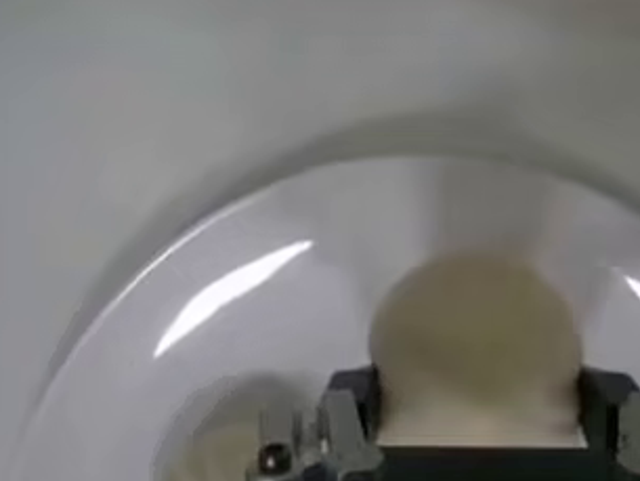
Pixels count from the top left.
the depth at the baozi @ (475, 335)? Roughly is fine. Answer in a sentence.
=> From where the picture was taken, the baozi @ (475, 335) is about 9 inches away.
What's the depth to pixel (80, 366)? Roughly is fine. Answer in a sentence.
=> From where the picture was taken, pixel (80, 366) is about 12 inches away.
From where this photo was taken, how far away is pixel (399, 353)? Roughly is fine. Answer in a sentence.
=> The estimated depth of pixel (399, 353) from the camera is 9 inches.
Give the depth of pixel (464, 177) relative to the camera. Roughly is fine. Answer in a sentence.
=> Pixel (464, 177) is at a depth of 11 inches.
